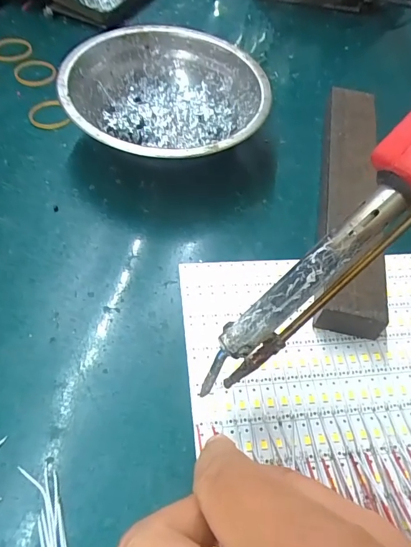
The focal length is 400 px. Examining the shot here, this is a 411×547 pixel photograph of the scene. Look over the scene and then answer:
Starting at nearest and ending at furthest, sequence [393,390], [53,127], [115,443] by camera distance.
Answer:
[115,443], [393,390], [53,127]

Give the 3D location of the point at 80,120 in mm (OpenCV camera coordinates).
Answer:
(-70, -85, 223)

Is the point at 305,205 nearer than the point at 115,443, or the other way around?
the point at 115,443

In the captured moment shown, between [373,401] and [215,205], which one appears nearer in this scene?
[373,401]

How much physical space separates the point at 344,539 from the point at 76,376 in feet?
0.440

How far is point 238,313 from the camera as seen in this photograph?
20.7 centimetres

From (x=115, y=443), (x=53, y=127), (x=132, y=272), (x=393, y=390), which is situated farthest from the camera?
(x=53, y=127)

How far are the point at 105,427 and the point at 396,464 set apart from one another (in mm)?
127

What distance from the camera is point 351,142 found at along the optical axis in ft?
0.857

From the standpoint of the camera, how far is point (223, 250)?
0.229 metres

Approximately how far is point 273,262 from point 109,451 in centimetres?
12.8

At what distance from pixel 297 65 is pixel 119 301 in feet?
0.854

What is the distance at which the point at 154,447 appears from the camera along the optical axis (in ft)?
0.559

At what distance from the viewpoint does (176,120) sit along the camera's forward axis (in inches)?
10.09

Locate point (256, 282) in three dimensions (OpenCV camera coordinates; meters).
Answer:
(0.028, 0.005, 0.219)

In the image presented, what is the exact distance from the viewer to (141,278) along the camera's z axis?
0.707 ft

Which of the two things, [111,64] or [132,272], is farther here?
[111,64]

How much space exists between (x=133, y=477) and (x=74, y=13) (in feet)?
1.196

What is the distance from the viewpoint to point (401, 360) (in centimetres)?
20.0

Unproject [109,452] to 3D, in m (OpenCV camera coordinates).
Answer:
(-0.040, 0.075, 0.168)

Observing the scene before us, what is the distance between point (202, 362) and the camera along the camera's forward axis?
7.51 inches

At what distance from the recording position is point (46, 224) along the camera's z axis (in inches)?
9.07

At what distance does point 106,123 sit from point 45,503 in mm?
217
